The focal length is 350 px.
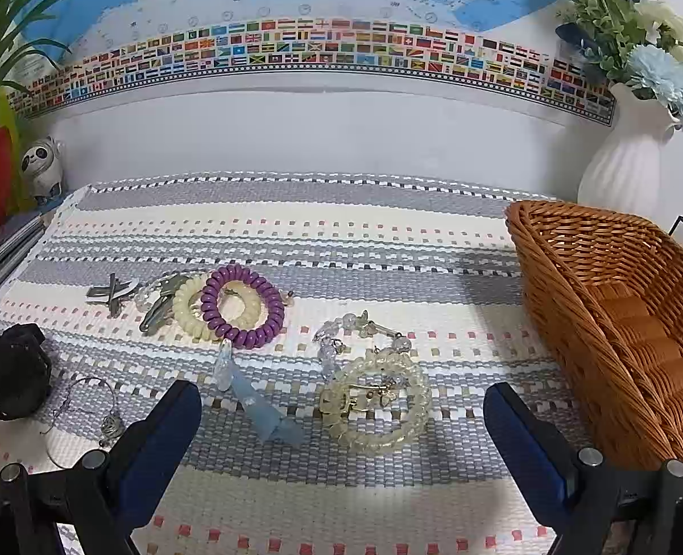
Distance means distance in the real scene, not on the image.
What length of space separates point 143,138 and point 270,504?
1.389 feet

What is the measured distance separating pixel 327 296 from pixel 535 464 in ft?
0.589

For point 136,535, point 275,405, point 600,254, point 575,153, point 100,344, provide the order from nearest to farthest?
point 136,535, point 275,405, point 100,344, point 600,254, point 575,153

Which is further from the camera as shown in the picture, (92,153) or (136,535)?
(92,153)

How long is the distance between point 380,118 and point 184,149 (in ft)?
0.764

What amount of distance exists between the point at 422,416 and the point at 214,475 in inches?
4.10

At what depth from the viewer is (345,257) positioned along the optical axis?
26.9 cm

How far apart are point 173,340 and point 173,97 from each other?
300 millimetres

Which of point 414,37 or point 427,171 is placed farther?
point 427,171

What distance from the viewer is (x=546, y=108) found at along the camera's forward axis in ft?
1.023

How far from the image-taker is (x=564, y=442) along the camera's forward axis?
2.62 inches

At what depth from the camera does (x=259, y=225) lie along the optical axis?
300 millimetres

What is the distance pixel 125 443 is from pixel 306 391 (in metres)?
0.113

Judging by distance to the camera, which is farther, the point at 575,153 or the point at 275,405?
the point at 575,153

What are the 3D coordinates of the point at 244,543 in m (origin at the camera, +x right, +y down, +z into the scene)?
(-0.040, 0.108, 0.108)

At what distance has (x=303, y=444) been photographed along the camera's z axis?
5.87 inches

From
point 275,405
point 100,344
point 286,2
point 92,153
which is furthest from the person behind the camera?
point 92,153

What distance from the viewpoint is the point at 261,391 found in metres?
0.172

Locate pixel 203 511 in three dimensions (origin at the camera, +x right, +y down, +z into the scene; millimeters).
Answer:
(-60, 100, 117)

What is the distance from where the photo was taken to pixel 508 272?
0.856 feet

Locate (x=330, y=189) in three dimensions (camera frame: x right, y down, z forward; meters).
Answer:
(-0.011, -0.087, 0.340)

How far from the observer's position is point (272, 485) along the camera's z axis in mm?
131

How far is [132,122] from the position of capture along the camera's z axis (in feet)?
1.156
